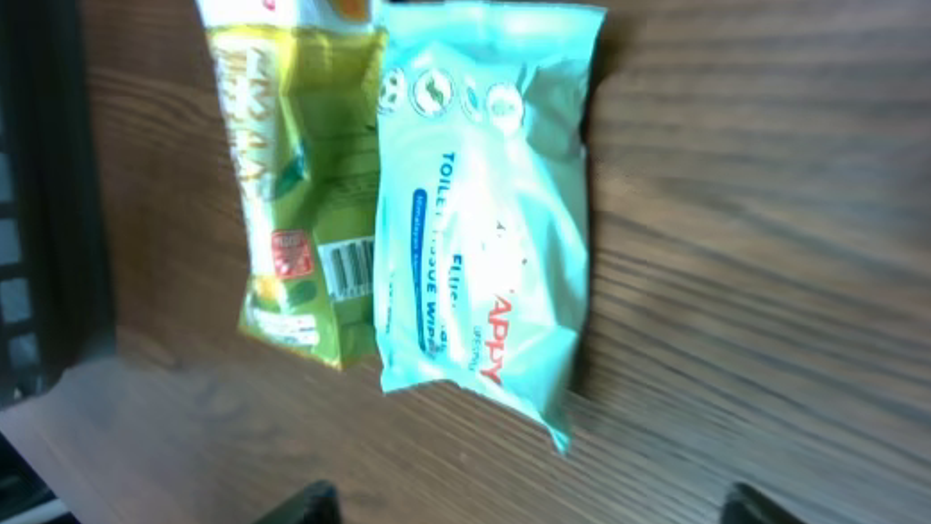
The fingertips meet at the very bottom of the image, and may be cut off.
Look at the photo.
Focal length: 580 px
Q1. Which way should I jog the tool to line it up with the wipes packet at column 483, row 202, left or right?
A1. left

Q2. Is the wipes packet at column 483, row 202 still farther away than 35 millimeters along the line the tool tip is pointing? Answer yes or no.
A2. Yes

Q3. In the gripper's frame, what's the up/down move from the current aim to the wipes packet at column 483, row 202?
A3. 30 millimeters up relative to the gripper axis.

